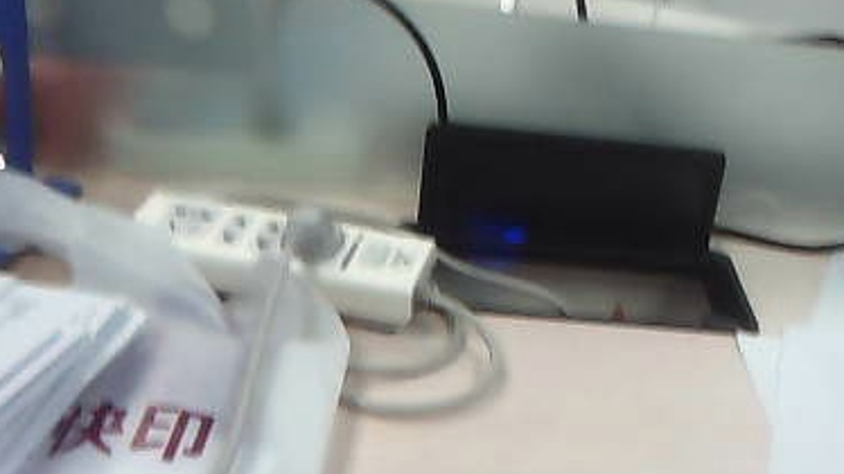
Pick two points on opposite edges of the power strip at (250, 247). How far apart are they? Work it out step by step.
True size ≈ 17.4 cm
Edges: (145, 225), (421, 283)
Apparent size = sqrt((421 - 145)^2 + (283 - 225)^2) = 282 px
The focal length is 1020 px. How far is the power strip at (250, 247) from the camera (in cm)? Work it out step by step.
Distance from the camera = focal length * true size / apparent size = 1020 * 17.4 / 282 = 62.9 cm
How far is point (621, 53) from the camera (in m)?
0.760
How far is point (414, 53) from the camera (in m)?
0.753
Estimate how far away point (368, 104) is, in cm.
77.4
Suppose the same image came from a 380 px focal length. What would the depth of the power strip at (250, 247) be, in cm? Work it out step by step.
Distance from the camera = focal length * true size / apparent size = 380 * 17.4 / 282 = 23.4 cm
